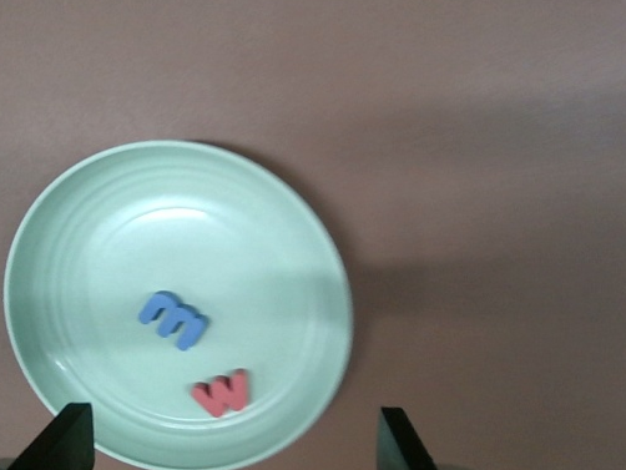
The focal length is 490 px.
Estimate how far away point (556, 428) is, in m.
0.295
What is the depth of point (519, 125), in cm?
25.9
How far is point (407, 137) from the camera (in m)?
0.266
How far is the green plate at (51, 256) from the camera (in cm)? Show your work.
Actual span ≈ 19.9 cm
Edge pixels: (40, 196), (318, 417)
Apparent span = √((318 - 40)² + (417 - 196)²) = 355 px
Depth = focal length · actual span / apparent span = 490 · 19.9 / 355 = 27.5 cm
